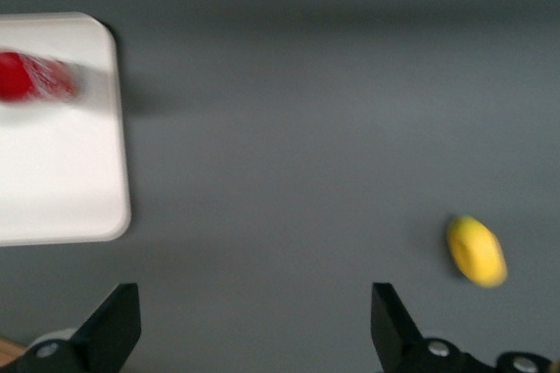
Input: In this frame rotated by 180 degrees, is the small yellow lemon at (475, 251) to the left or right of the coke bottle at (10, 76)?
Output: left
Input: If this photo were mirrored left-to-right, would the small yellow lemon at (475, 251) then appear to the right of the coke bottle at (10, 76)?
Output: no
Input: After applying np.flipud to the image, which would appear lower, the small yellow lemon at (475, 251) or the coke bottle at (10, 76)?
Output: the coke bottle
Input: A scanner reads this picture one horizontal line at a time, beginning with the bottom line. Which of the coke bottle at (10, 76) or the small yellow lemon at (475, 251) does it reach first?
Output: the small yellow lemon
